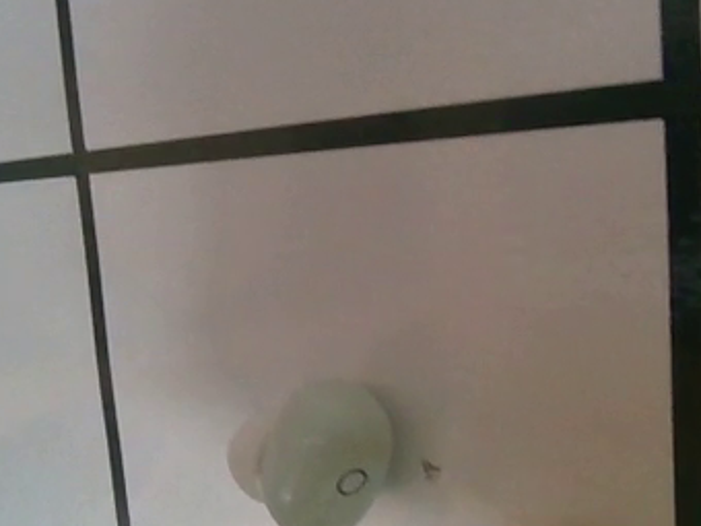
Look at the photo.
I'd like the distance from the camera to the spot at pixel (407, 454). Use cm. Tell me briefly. Close to 11 cm.
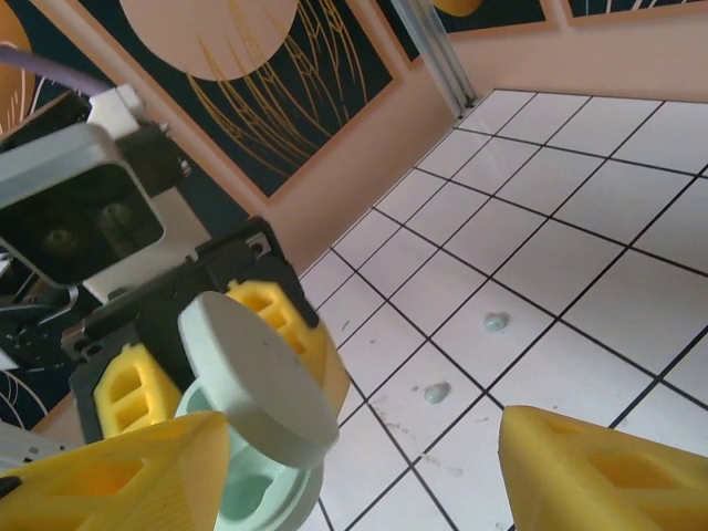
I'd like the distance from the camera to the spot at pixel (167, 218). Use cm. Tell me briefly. Close to 18 cm.
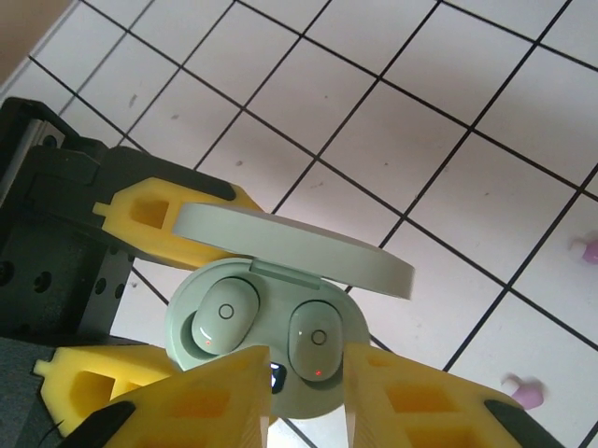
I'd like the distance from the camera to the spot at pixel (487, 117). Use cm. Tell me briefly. Close to 33 cm.
